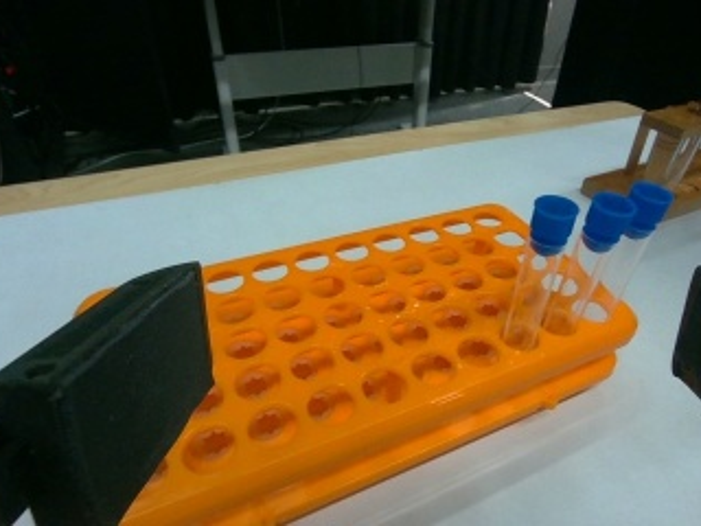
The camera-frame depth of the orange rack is 0.19 m.
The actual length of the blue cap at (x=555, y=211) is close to 0.02 m.
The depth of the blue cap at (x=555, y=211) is 0.17 m.
